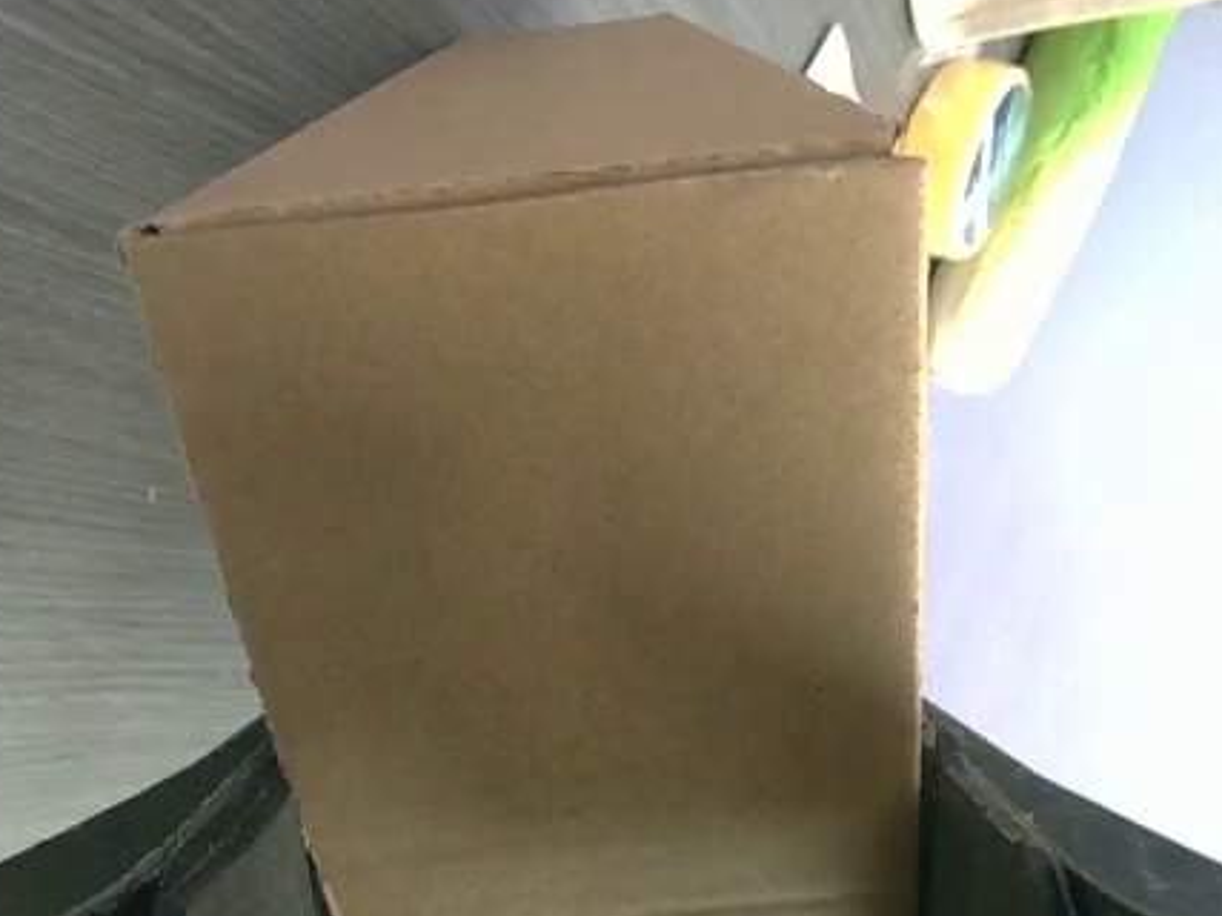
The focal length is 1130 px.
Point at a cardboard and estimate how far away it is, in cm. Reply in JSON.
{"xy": [562, 436], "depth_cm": 8.8}
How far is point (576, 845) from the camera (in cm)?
10.7
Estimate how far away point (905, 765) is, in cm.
10.5
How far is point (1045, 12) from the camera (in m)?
0.52
